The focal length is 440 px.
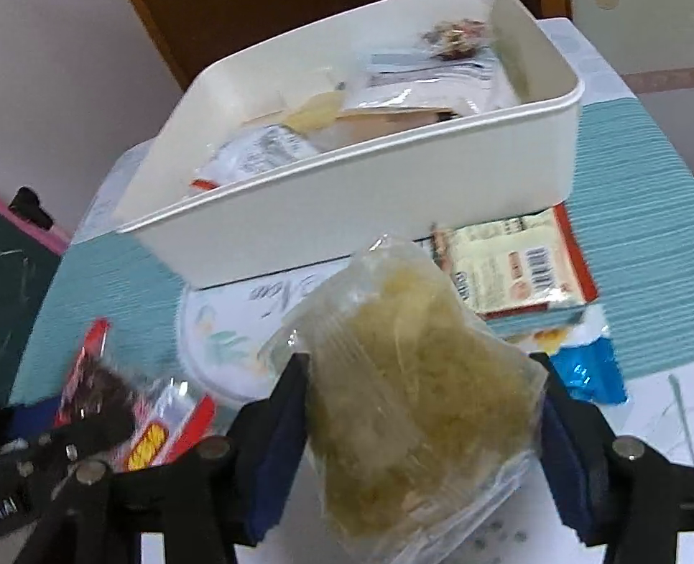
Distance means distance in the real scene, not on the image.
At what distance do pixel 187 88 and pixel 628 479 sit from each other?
181.5 centimetres

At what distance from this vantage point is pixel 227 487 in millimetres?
71

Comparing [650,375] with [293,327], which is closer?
[293,327]

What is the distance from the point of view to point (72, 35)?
100.6 cm

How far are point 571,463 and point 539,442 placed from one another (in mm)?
13

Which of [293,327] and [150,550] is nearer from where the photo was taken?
[293,327]

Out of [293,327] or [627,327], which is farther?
[627,327]

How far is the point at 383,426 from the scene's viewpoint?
0.285 ft

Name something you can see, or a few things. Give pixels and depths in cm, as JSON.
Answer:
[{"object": "white bin", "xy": [361, 198], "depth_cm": 24.4}]

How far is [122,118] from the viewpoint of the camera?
49.27 inches

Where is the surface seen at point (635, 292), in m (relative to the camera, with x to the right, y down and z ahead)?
(0.153, 0.008, 0.200)

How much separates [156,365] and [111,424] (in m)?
0.14

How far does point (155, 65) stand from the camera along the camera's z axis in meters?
1.39

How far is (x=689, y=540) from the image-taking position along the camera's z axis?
0.403ft

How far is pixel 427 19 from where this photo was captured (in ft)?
1.18

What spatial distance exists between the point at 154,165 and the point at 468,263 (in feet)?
0.84

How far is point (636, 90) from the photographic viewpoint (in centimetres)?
74.9

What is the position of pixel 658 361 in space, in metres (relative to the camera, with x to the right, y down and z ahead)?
(0.150, 0.043, 0.174)
